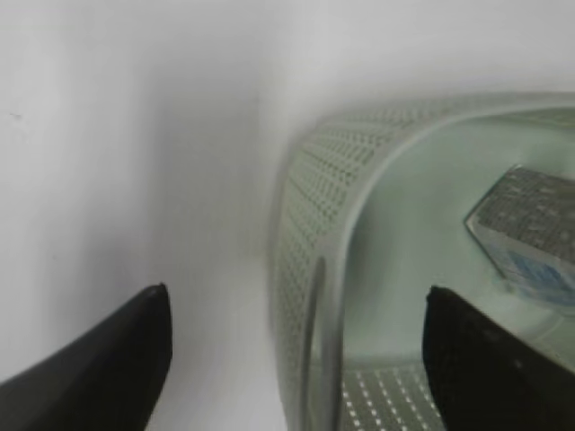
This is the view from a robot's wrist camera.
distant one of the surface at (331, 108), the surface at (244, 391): The surface at (244, 391)
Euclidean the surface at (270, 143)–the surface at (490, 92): 9.6 cm
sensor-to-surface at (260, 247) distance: 17.7 cm
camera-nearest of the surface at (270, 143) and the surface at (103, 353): The surface at (103, 353)
